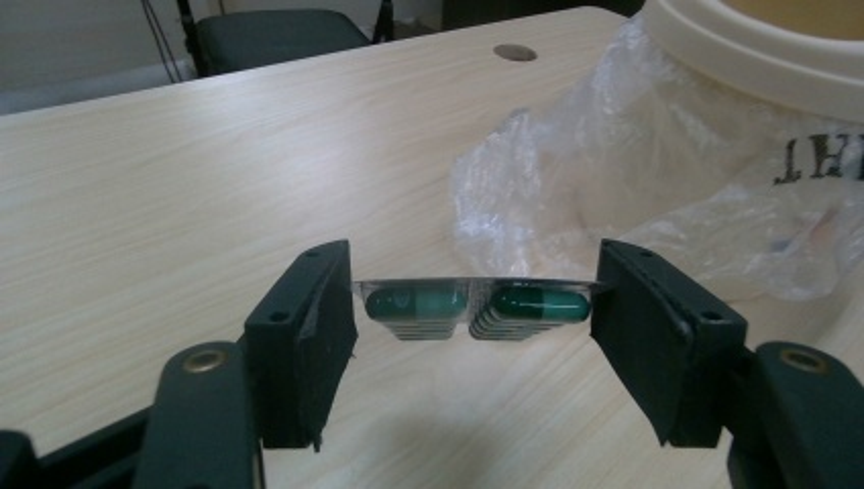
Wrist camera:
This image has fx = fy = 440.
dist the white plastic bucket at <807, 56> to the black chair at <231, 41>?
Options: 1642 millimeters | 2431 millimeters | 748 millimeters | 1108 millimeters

1108 millimeters

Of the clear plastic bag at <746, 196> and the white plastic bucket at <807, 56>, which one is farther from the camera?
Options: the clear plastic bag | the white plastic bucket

the clear plastic bag

